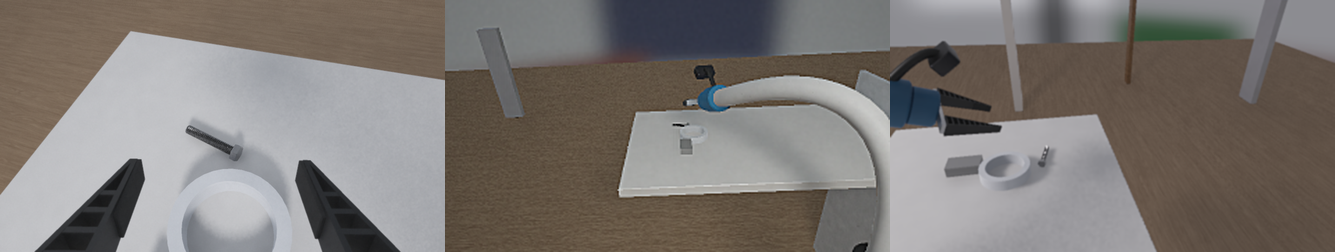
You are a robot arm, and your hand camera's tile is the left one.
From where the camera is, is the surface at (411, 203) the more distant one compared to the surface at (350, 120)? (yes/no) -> no
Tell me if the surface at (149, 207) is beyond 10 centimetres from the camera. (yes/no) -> yes
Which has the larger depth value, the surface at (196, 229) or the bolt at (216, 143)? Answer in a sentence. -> Out of the surface at (196, 229) and the bolt at (216, 143), the one further from the camera is the bolt at (216, 143).
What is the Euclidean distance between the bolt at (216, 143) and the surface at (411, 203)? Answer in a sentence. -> The Euclidean distance from the bolt at (216, 143) to the surface at (411, 203) measures 18.6 centimetres.
